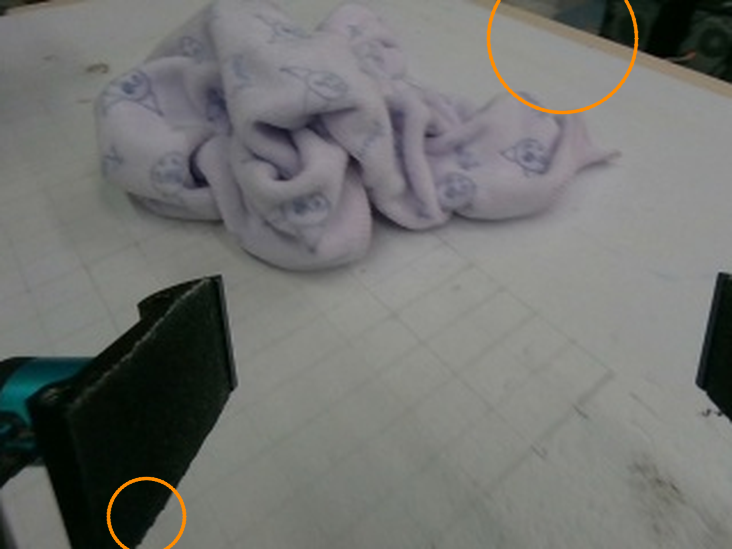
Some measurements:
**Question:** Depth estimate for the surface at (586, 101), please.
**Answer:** 338 millimeters

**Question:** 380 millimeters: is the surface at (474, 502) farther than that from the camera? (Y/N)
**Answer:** N

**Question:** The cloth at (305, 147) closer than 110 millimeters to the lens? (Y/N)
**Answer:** N

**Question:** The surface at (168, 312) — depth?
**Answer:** 77 millimeters

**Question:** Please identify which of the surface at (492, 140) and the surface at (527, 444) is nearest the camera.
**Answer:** The surface at (527, 444)

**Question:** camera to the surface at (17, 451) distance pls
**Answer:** 68 millimeters

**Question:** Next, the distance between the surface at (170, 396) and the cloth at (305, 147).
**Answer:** 156 millimeters

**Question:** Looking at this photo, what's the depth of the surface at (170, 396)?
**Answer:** 76 millimeters

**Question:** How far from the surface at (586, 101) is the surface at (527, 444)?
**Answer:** 267 millimeters

